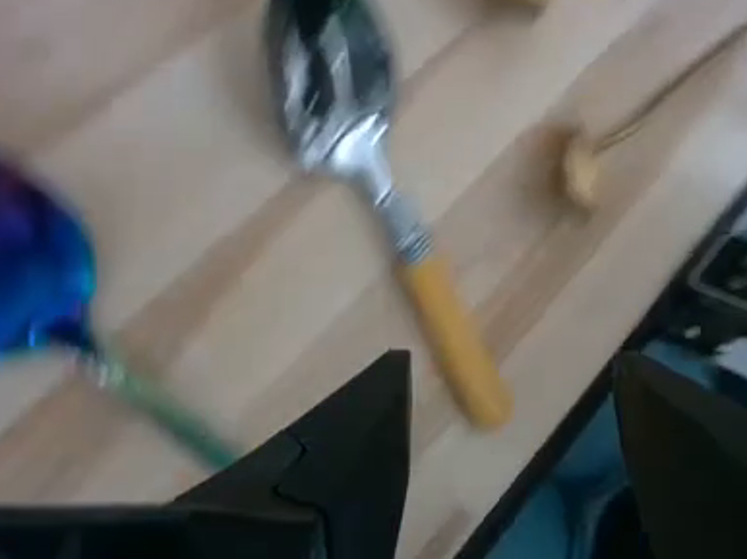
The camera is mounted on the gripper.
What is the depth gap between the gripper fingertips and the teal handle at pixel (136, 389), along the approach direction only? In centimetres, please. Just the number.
5.1
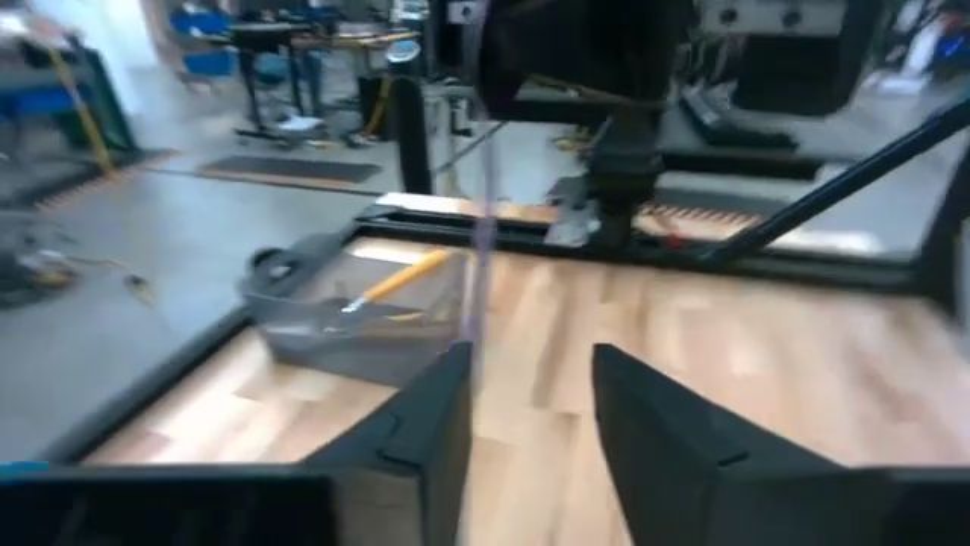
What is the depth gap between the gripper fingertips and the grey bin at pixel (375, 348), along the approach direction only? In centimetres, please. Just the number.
28.9
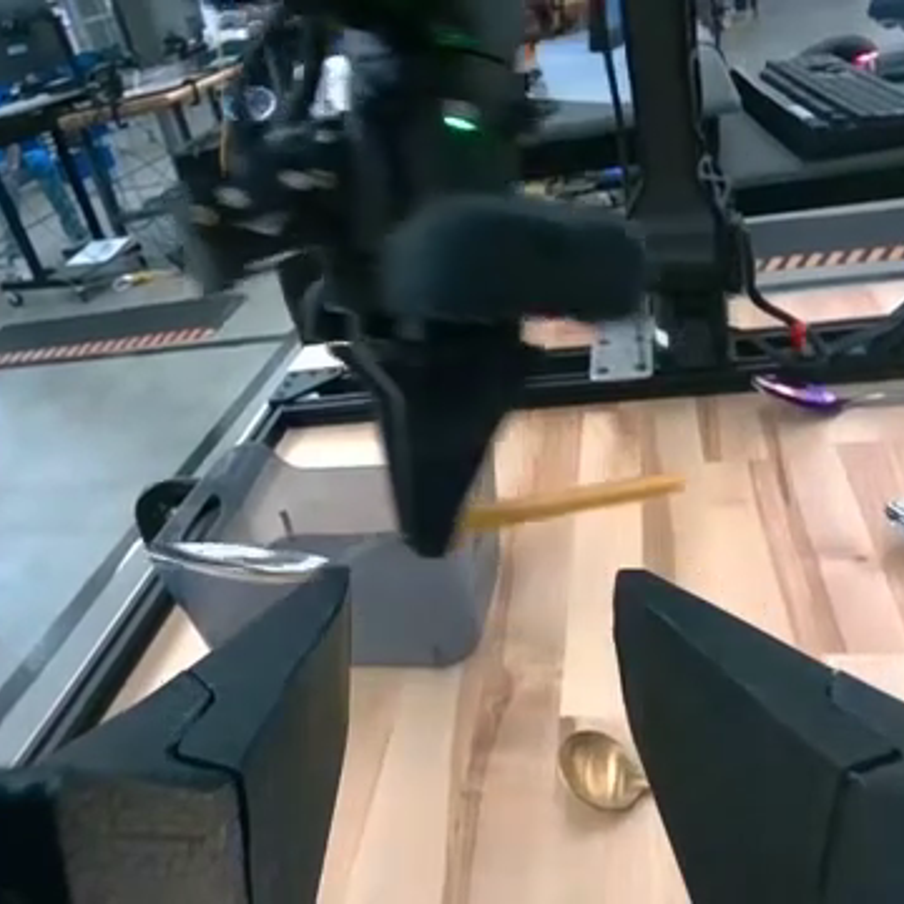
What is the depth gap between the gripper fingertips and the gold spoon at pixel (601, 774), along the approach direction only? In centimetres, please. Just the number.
21.4
